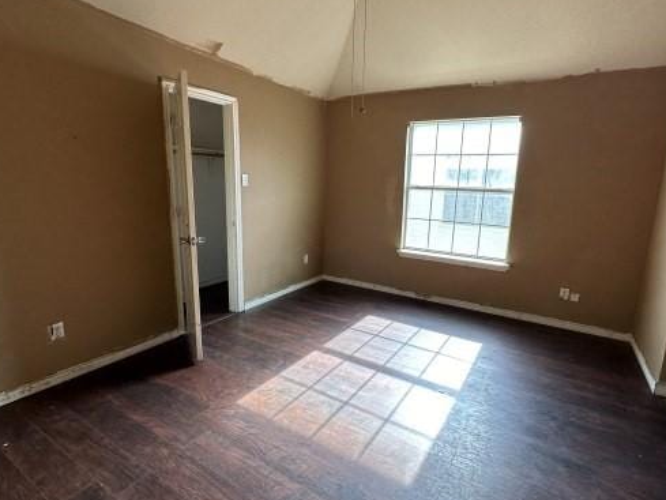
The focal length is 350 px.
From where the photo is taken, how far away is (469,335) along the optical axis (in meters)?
3.17

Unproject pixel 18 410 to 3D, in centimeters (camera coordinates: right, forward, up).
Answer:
(-181, 216, -93)

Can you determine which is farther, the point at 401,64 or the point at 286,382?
the point at 401,64

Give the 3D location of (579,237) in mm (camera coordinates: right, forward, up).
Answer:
(2307, 3176, 114)

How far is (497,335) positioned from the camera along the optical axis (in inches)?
125

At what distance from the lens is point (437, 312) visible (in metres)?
3.72

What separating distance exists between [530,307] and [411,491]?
102 inches

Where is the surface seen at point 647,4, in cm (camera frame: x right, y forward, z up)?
(223, 237, 173)

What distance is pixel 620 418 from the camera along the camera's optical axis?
2.05 m

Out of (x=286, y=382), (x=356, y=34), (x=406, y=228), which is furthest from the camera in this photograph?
(x=406, y=228)

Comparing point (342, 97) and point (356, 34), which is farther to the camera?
point (342, 97)

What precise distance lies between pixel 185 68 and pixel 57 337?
215cm

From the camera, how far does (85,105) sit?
2.35 m

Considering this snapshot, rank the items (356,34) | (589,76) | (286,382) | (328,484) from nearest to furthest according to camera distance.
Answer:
1. (328,484)
2. (286,382)
3. (589,76)
4. (356,34)

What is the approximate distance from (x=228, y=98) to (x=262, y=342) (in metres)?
2.17

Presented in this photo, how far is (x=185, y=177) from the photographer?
2.43 m

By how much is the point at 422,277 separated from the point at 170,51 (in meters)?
3.22

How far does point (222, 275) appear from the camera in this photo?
4.67 meters

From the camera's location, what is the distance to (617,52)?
8.93 ft

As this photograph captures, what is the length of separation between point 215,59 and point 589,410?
3819 mm

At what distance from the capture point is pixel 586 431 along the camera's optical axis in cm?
195

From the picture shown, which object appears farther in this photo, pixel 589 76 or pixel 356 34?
pixel 356 34

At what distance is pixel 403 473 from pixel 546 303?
100 inches
